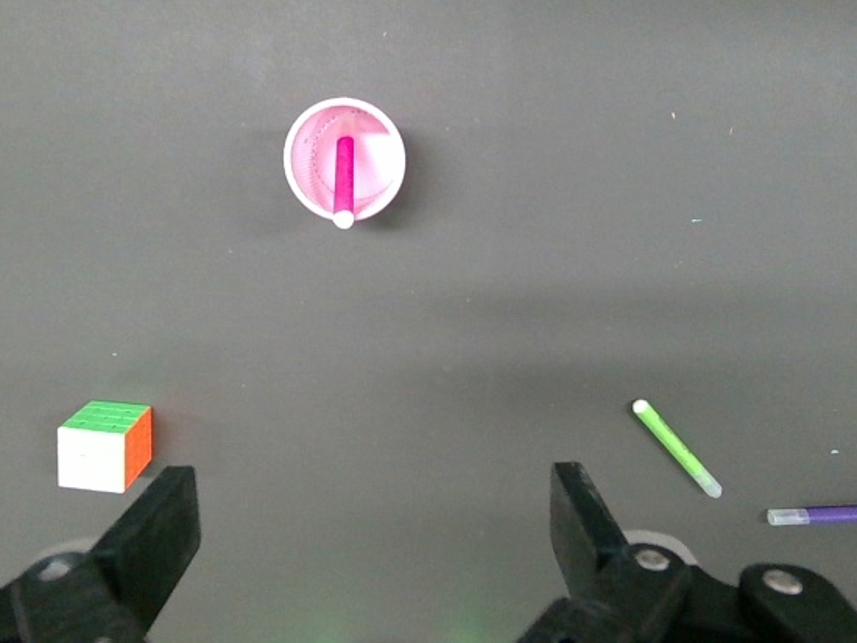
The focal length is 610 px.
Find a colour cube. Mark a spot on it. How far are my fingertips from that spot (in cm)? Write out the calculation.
Where the fingertips would meet: pixel (376, 504), depth ≈ 16.4 cm
Colour cube: pixel (106, 444), depth ≈ 54.1 cm
Ahead = object depth - fingertip depth = 54.1 - 16.4 = 37.7 cm
Right of the fingertips ≈ -26.8 cm
Down from the fingertips ≈ 9.0 cm
Distance = √(ahead² + right² + down²) = √(37.7² + (-26.8)² + 9.0²) = 47.1 cm
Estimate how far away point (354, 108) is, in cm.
46.9
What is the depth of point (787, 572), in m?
0.097
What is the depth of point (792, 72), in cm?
52.5
